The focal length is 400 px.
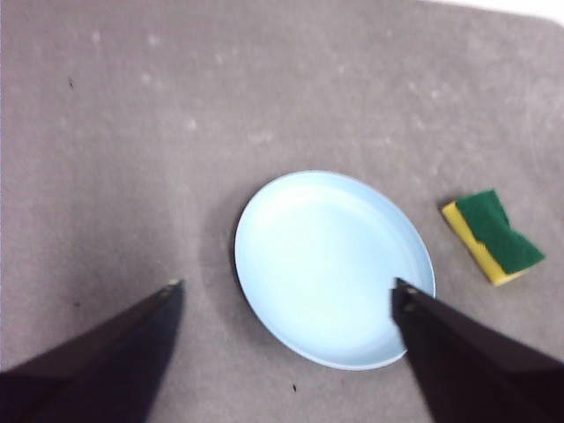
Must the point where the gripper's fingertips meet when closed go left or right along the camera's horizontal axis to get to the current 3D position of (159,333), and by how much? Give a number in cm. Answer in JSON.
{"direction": "left", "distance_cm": 3.5}

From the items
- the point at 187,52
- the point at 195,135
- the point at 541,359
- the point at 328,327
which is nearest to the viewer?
the point at 541,359

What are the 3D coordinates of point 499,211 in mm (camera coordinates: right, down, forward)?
(251, 0, 481)

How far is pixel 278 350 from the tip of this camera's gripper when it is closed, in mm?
230

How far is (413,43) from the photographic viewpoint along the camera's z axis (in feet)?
2.296

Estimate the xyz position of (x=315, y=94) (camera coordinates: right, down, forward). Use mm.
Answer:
(37, -160, 544)

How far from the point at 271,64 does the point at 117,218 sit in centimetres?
30.9

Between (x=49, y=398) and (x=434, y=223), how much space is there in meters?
0.471

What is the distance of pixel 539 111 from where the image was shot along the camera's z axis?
2.316 ft

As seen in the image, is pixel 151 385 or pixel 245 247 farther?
pixel 245 247

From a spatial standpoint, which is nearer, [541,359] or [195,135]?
[541,359]

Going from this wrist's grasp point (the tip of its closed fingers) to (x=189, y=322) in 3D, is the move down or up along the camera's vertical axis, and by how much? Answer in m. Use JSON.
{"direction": "down", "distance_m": 0.065}

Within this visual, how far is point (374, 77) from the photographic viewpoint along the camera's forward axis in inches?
23.88

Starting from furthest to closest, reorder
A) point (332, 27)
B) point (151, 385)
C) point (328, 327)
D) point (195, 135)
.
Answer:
point (332, 27)
point (195, 135)
point (328, 327)
point (151, 385)

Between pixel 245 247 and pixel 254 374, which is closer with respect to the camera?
pixel 254 374

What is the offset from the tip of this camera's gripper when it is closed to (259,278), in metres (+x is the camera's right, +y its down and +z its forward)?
(-0.027, 0.034, 0.237)

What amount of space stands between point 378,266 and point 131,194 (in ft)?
0.840

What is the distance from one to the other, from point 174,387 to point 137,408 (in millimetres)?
227

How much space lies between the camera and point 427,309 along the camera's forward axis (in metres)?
0.106

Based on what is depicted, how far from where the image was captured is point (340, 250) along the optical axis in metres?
0.415

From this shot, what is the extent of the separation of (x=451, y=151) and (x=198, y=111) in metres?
0.353

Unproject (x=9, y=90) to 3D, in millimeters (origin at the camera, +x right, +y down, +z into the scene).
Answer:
(-278, -121, 399)

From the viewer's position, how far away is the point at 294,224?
41.3 cm

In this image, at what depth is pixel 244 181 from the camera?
429 mm

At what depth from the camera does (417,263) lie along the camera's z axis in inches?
16.36

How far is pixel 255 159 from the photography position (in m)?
0.451

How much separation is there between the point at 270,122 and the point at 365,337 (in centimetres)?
27.2
